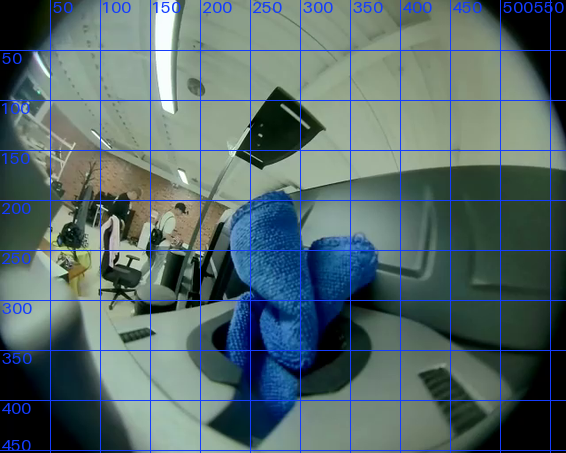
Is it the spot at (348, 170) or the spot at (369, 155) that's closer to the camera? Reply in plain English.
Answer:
The spot at (369, 155) is closer to the camera.
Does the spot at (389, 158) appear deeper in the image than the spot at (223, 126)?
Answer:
no
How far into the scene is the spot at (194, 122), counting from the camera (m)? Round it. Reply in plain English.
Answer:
About 1.3 m.
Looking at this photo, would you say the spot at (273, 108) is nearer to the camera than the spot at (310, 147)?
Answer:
yes
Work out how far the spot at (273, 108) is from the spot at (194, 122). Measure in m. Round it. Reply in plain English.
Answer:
Looks like 2.1 m.
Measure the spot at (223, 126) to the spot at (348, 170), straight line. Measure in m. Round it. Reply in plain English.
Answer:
Around 1.8 m.
